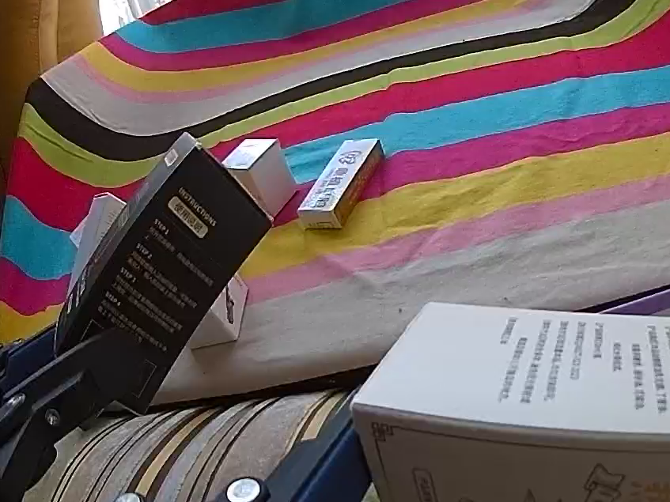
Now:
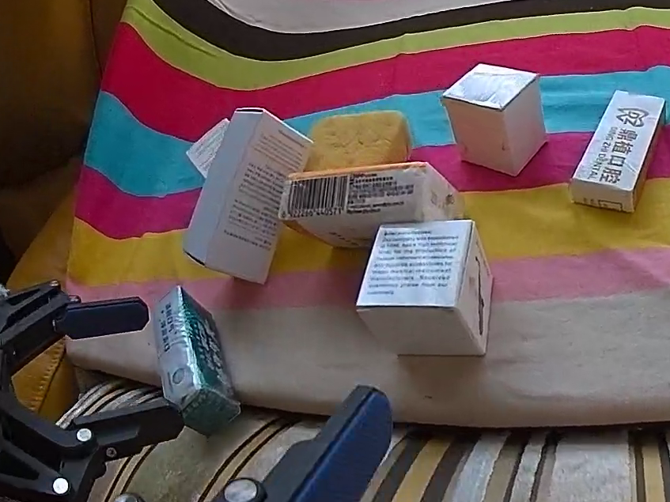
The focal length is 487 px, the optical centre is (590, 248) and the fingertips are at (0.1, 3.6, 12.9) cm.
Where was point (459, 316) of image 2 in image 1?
[213, 313]
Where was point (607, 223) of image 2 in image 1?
[324, 238]
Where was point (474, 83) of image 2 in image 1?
[238, 153]
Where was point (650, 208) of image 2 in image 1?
[355, 222]
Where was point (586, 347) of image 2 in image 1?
[295, 324]
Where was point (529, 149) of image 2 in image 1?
[282, 197]
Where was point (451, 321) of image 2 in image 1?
[210, 318]
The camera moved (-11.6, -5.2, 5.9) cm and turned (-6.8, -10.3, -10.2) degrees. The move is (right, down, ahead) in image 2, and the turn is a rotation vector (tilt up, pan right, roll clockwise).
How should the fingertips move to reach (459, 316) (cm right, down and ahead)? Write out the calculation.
In image 1: (213, 313)
Lens distortion: too large to triangulate
Depth ≈ 16.3 cm
Right of the camera ≈ -4.6 cm
Down from the camera ≈ 2.3 cm
Offset = (right, down, depth) - fingertips = (-4.6, 2.3, 16.3) - (0.1, 3.6, 12.9) = (-4.7, -1.3, 3.4) cm
Between the fingers? no
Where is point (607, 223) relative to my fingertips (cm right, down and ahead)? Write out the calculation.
In image 1: (324, 238)
Lens distortion: too large to triangulate
Depth ≈ 22.9 cm
Right of the camera = (x - centre x) · depth / focal length = (607 - 590) · 22.9 / 487 = 0.8 cm
Down from the camera = (y - centre y) · depth / focal length = (223 - 248) · 22.9 / 487 = -1.2 cm
Offset = (right, down, depth) - fingertips = (0.8, -1.2, 22.9) - (0.1, 3.6, 12.9) = (0.7, -4.8, 10.0) cm
Between the fingers? no
